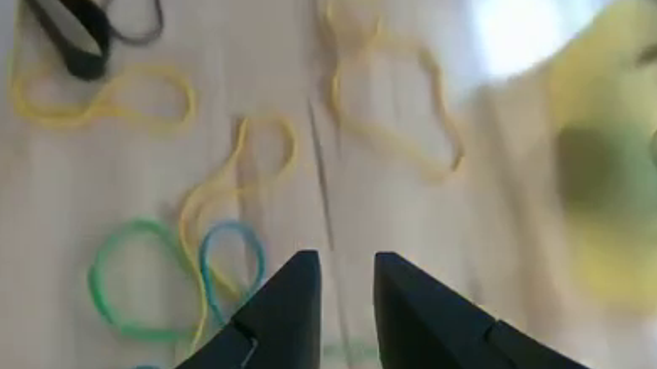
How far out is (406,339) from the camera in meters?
0.08

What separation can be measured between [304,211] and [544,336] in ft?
0.52

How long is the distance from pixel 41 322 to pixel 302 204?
0.12m

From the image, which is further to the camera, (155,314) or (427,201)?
(427,201)

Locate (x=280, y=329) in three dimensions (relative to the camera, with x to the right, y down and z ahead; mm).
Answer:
(-6, 19, 72)

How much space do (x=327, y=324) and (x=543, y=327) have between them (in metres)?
0.14

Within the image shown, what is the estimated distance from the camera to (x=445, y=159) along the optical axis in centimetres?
31.9

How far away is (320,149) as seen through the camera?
0.932 feet

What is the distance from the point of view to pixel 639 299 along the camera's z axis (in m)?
0.32

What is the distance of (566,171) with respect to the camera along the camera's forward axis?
0.35 meters

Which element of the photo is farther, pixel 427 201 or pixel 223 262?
pixel 427 201

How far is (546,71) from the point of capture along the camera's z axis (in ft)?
1.26

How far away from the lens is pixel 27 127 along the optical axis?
0.734 ft

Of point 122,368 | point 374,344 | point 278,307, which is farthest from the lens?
point 374,344

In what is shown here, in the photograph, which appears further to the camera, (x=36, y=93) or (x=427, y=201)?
(x=427, y=201)

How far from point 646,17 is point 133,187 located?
0.33m

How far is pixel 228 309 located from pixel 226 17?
0.15 metres

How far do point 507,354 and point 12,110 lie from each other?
22.5 centimetres

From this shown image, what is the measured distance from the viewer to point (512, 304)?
1.016 ft

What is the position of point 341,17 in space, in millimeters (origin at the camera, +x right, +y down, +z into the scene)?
(7, -96, 317)

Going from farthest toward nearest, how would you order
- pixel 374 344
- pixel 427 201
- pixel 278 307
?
pixel 427 201
pixel 374 344
pixel 278 307

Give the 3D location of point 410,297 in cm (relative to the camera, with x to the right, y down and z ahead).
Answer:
(1.2, 1.7, 8.4)

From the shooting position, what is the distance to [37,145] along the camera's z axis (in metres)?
0.22
